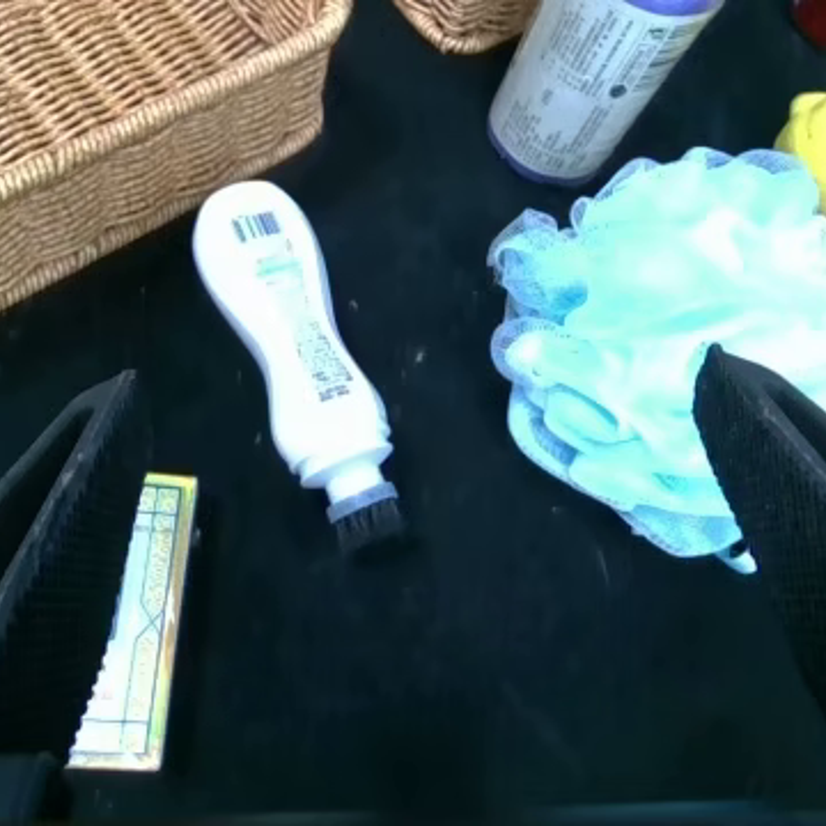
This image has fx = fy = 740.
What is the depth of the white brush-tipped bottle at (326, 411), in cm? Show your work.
Real size ≈ 14.6 cm
Edges: (227, 189), (383, 537)
Size in pixels = √((383 - 227)² + (537 - 189)²) = 381 px
Depth = focal length × real size / size in pixels = 740 × 14.6 / 381 = 28.4 cm
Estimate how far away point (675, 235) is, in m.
0.25
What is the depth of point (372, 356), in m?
0.31
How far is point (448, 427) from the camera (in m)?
0.31
